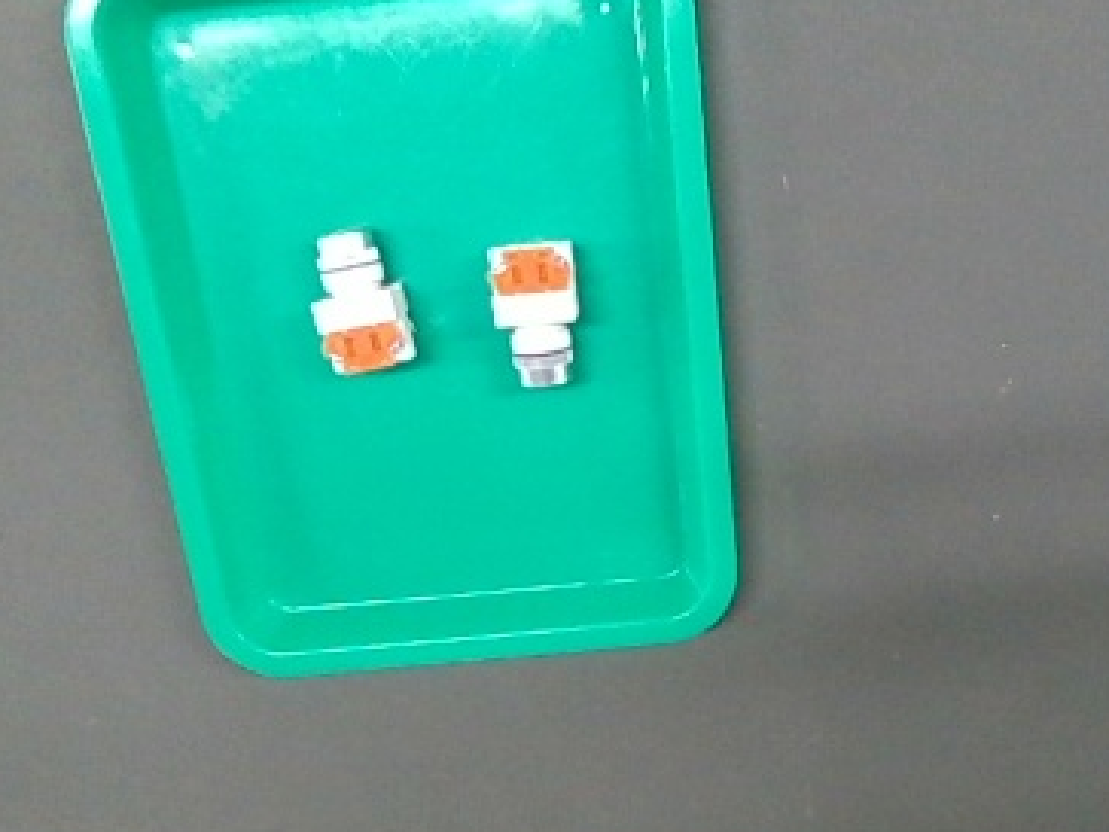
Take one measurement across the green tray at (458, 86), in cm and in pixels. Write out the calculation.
Real span ≈ 26.3 cm
Edges: (131, 320), (711, 263)
Span in the image = sqrt((711 - 131)^2 + (320 - 263)^2) = 583 px
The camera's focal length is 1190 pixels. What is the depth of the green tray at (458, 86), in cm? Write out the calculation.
Depth = focal length * real span / span in the image = 1190 * 26.3 / 583 = 53.7 cm
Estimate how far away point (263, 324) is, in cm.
56.1
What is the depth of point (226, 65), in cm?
52.3
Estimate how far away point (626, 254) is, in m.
0.553
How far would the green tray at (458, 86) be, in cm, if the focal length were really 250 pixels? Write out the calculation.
Depth = focal length * real span / span in the image = 250 * 26.3 / 583 = 11.3 cm
